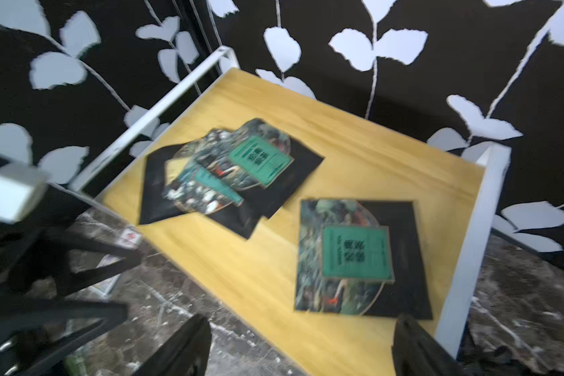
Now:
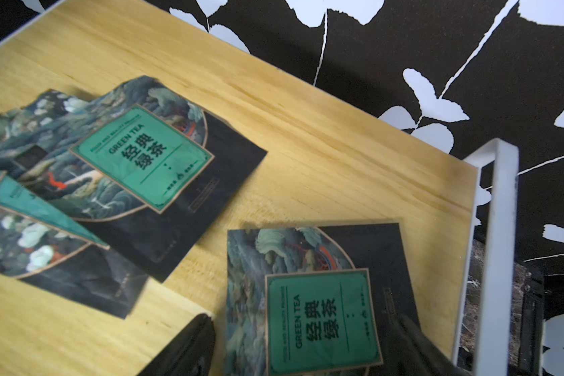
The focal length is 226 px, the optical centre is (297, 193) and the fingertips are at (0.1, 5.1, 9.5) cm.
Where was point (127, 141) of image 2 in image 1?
[250, 151]
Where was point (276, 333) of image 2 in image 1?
[326, 254]
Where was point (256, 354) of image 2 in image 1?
[315, 264]
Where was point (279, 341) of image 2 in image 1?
[328, 258]
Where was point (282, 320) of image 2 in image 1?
[330, 247]
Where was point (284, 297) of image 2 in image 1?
[331, 235]
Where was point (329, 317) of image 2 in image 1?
[360, 250]
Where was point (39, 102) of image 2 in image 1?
[210, 134]
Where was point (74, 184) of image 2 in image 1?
[227, 172]
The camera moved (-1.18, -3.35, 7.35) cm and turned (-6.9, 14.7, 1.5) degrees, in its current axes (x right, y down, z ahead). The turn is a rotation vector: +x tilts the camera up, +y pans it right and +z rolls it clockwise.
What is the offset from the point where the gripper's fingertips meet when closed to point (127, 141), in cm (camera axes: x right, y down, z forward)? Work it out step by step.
Match in image 1: (250, 151)
Lens distortion: small
Corrected for the turn = (250, 151) rotated by (6.9, -14.7, -1.5) degrees = (180, 119)
Shift in x = 180 − 127 = 53 px
Pixels from centre = 180 − 297 = -117 px
Depth = (focal length × move right − pixels from centre × move ahead) ÷ shift = (226 × (-1.18) − (-117) × 7.35) ÷ 53 = (-266.68 − (-859.95)) ÷ 53 = 593.27 ÷ 53 = 11.2 cm
Right of the camera ≈ -8.4 cm
Down from the camera ≈ -2.4 cm
From the fingertips = (right, down, depth) − fingertips = (-8.4, -2.4, 11.2) − (0.1, 5.1, 9.5) = (-8.5, -7.5, 1.7) cm
Between the fingers? no
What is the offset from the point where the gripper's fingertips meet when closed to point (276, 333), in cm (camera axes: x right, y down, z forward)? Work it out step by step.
Match in image 1: (326, 254)
Lens distortion: small
Corrected for the turn = (326, 254) rotated by (6.9, -14.7, -1.5) degrees = (269, 225)
Shift in y = 225 − 333 = -108 px
Pixels from centre = 225 − 193 = 32 px
Depth = (focal length × move down − pixels from centre × move ahead) ÷ shift = (226 × (-3.35) − 32 × 7.35) ÷ (-108) = (-757.1 − 235.2) ÷ (-108) = -992.3 ÷ (-108) = 9.2 cm
Right of the camera ≈ -0.9 cm
Down from the camera ≈ 5.3 cm
From the fingertips = (right, down, depth) − fingertips = (-0.9, 5.3, 9.2) − (0.1, 5.1, 9.5) = (-1.0, 0.2, -0.3) cm
Between the fingers? yes
